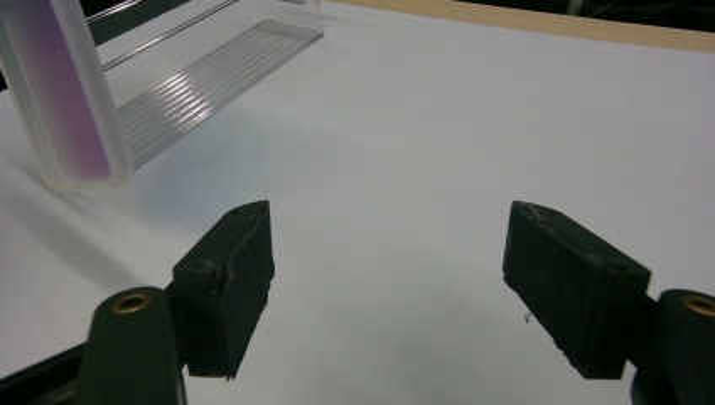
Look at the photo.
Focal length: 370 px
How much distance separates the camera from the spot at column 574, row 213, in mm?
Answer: The distance from the camera to the spot at column 574, row 213 comes out to 206 millimeters.
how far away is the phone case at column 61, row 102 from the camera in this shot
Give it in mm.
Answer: Measured from the camera, the phone case at column 61, row 102 is 196 millimeters away.
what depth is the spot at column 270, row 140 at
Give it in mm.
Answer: As far as I can tell, the spot at column 270, row 140 is 282 millimeters from the camera.
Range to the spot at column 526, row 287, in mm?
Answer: The spot at column 526, row 287 lies at roughly 90 millimeters from the camera.
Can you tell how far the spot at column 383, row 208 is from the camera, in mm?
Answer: The photo places the spot at column 383, row 208 at a depth of 225 millimeters.
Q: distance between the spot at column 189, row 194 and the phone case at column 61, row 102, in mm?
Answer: distance from the spot at column 189, row 194 to the phone case at column 61, row 102 is roughly 87 millimeters
